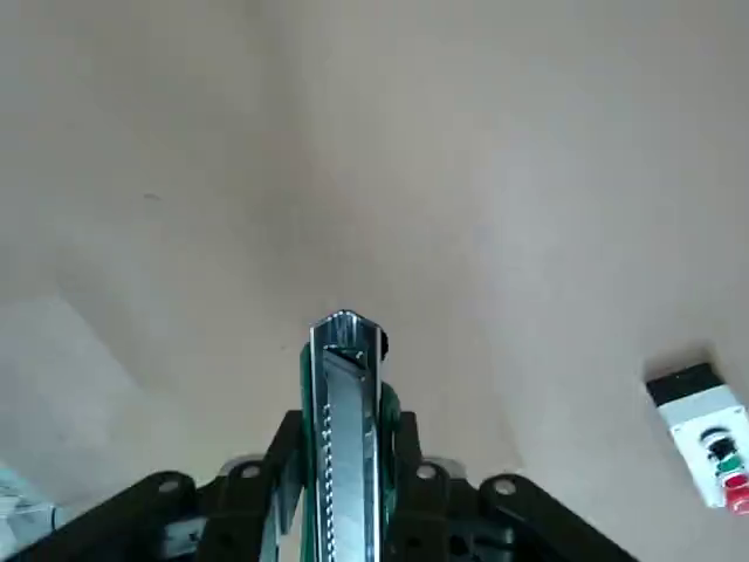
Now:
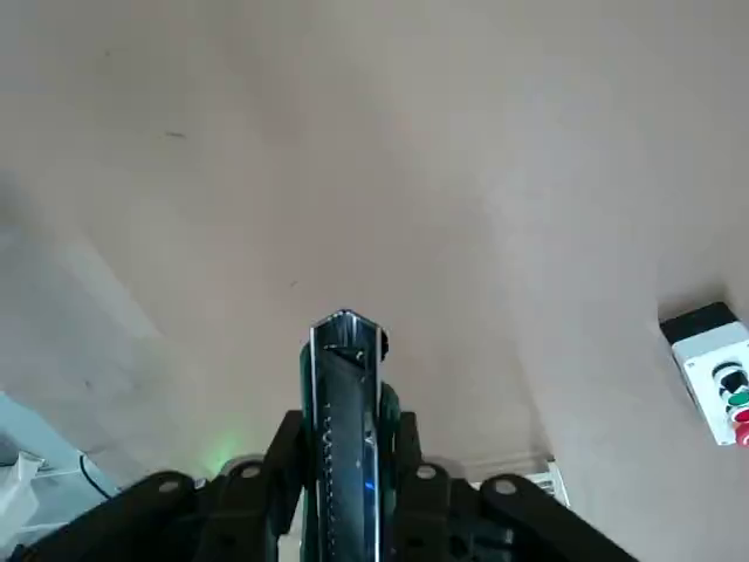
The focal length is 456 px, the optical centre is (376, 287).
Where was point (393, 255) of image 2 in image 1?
[373, 314]
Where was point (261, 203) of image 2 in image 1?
[238, 261]
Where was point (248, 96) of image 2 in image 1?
[224, 158]
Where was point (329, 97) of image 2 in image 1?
[306, 161]
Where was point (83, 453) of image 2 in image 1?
[55, 505]
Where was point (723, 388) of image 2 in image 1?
[711, 453]
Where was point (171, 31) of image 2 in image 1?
[146, 94]
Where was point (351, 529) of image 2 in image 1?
moved
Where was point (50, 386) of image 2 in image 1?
[20, 438]
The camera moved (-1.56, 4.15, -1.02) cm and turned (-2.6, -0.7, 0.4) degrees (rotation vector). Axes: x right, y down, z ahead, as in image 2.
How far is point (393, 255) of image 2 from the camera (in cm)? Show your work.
Same point in image 1: (373, 314)
Lens distortion: small
With the camera's turn undone = (373, 314) rotated by (2.6, 0.7, -0.4) degrees = (379, 293)
Disparity in y = 293 - 255 = 38 px
Pixels from centre = 293 - 287 = 6 px
Depth = (focal length * move down - pixels from centre * move ahead) / disparity = (456 * 4.15 - 6 * (-1.02)) / 38 = (1892.4 - (-6.12)) / 38 = 1898.52 / 38 = 50.0 cm
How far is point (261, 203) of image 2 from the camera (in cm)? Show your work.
Same point in image 1: (238, 261)
Lens distortion: small
With the camera's turn undone = (238, 261) rotated by (2.6, 0.7, -0.4) degrees = (243, 241)
Disparity in y = 241 - 203 = 38 px
Pixels from centre = 241 - 287 = -46 px
Depth = (focal length * move down - pixels from centre * move ahead) / disparity = (456 * 4.15 - (-46) * (-1.02)) / 38 = (1892.4 - 46.92) / 38 = 1845.48 / 38 = 48.6 cm
